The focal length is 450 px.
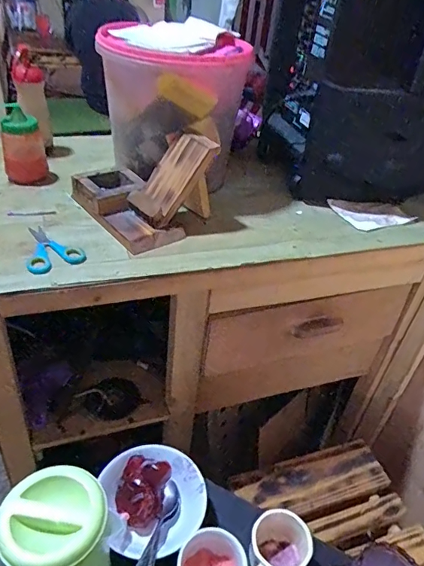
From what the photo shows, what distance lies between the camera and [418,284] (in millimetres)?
851

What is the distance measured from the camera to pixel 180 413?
840mm

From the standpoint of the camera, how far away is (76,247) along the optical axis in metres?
0.668

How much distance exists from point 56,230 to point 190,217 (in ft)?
0.700

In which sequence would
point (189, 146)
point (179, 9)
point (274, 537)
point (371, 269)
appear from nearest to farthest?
1. point (274, 537)
2. point (189, 146)
3. point (371, 269)
4. point (179, 9)

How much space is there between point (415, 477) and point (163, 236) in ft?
2.460

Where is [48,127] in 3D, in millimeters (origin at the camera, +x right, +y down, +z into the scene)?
(-316, -300, 873)

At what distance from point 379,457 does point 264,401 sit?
30.8 cm

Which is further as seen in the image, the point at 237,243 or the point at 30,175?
the point at 30,175

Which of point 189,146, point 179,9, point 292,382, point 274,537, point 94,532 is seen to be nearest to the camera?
point 94,532

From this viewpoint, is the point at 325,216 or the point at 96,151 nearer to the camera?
the point at 325,216

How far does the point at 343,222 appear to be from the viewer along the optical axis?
0.807m

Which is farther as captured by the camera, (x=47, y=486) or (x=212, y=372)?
(x=212, y=372)

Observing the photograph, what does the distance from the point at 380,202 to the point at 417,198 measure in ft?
0.221

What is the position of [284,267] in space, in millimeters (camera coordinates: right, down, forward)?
(114, -24, 709)

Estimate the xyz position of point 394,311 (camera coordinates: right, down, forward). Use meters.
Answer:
(0.356, 0.057, 0.884)

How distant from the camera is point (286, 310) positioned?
2.544ft

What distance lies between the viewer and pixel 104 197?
0.733m

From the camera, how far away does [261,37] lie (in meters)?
1.183

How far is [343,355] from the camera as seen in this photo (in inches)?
36.90

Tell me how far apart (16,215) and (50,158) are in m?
0.196

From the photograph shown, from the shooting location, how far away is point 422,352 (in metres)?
0.900

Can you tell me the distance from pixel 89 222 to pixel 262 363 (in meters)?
0.402
